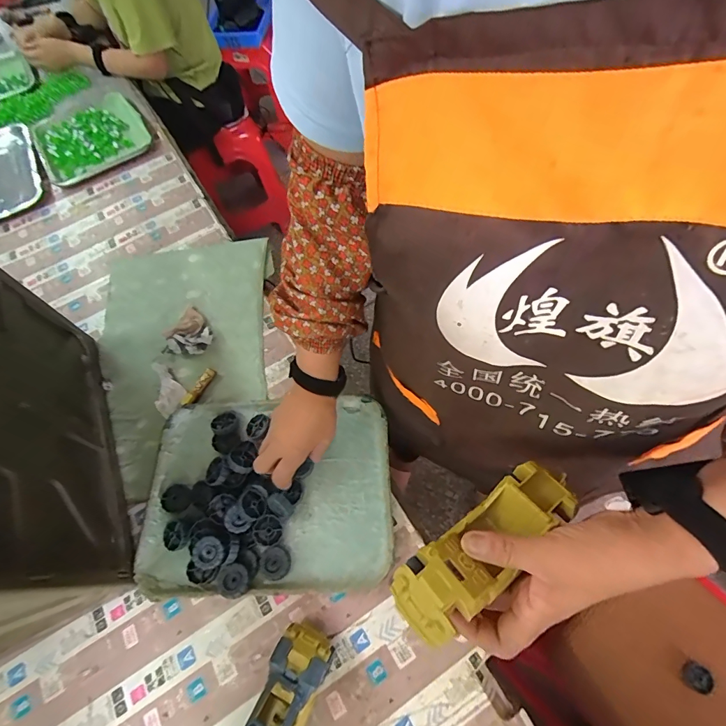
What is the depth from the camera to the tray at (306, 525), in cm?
54.3
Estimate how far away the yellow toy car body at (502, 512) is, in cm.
30.9
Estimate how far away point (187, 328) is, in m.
0.674
